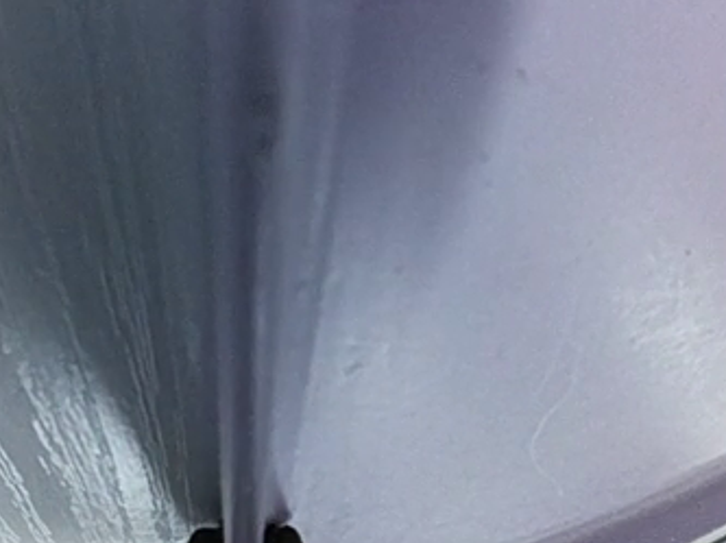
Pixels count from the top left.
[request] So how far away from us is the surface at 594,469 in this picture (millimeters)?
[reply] 136 mm
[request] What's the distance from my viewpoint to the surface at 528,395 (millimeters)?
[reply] 95 mm
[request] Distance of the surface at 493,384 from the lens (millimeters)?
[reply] 89 mm
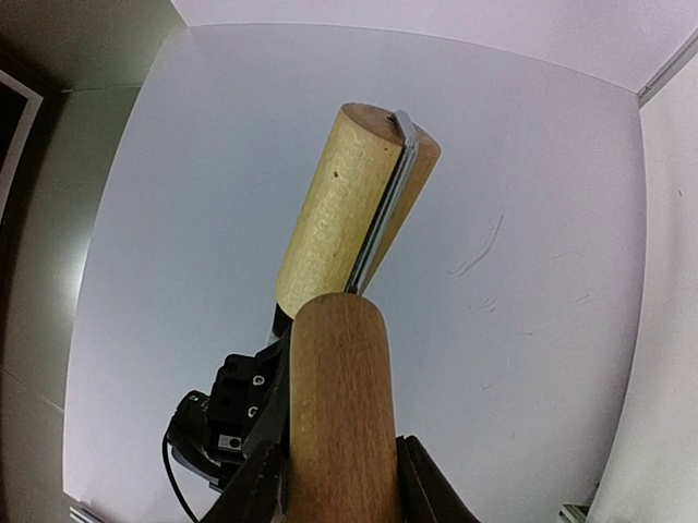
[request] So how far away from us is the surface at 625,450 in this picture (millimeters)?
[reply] 384 mm
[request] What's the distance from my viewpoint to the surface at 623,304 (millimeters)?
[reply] 475 mm
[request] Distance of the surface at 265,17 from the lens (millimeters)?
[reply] 620 mm
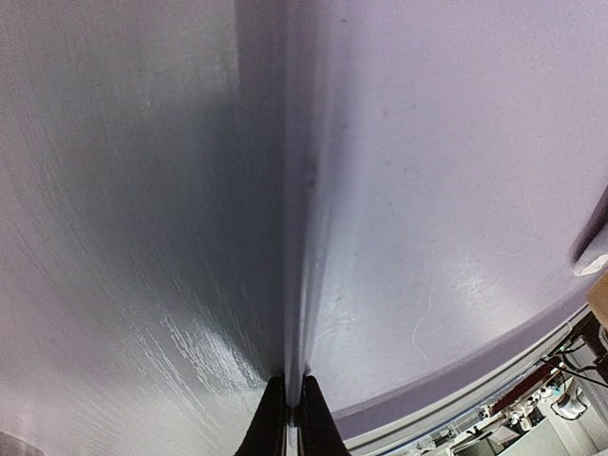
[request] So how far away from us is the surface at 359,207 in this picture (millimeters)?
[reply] 56 mm
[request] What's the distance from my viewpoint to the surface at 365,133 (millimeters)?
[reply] 47 mm
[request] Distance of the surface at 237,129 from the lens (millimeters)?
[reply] 40 mm
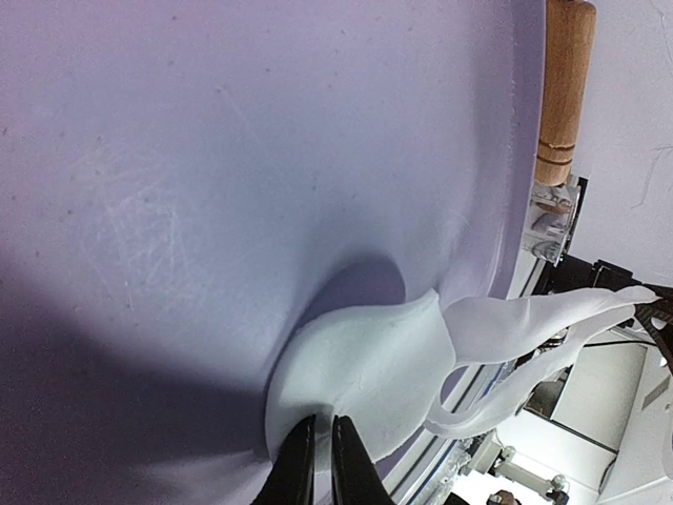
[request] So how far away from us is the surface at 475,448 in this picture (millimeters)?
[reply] 748 mm
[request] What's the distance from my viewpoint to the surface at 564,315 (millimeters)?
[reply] 127 mm
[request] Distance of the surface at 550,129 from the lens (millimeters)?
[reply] 172 mm
